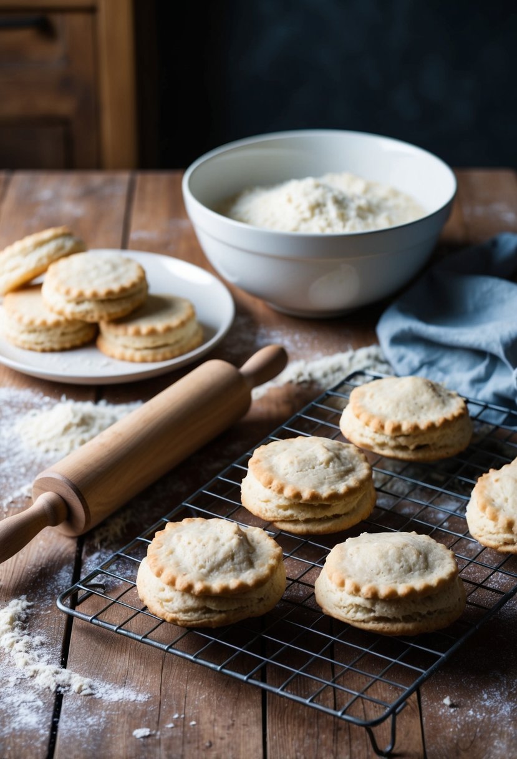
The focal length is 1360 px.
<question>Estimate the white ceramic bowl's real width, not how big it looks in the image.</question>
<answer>Roughly 0.216m.</answer>
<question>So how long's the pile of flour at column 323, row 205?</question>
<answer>Roughly 0.166m.</answer>
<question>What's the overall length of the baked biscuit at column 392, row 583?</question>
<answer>Roughly 0.089m.</answer>
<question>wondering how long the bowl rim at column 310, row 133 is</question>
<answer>Roughly 0.249m.</answer>
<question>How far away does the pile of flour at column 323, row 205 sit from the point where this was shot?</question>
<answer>Roughly 1.128m.</answer>
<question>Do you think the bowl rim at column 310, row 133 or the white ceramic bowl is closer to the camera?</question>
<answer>The white ceramic bowl.</answer>
